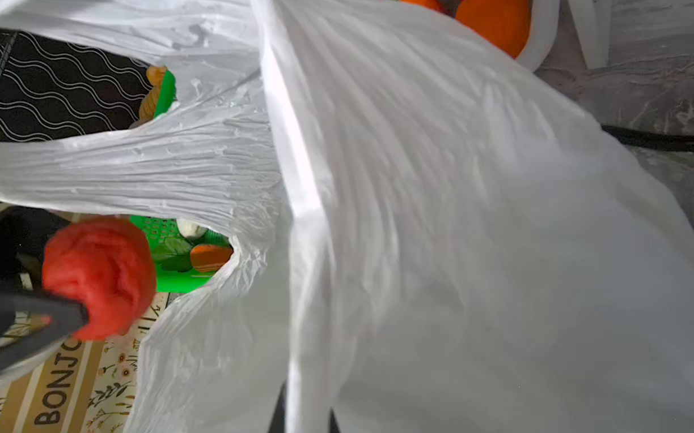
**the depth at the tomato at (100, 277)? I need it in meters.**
0.205 meters

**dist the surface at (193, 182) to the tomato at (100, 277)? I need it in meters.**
0.076 meters

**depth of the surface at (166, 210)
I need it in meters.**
0.202 meters

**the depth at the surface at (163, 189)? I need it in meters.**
0.196 meters

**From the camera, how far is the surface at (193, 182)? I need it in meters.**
0.200 meters

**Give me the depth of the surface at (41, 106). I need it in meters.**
0.629 meters

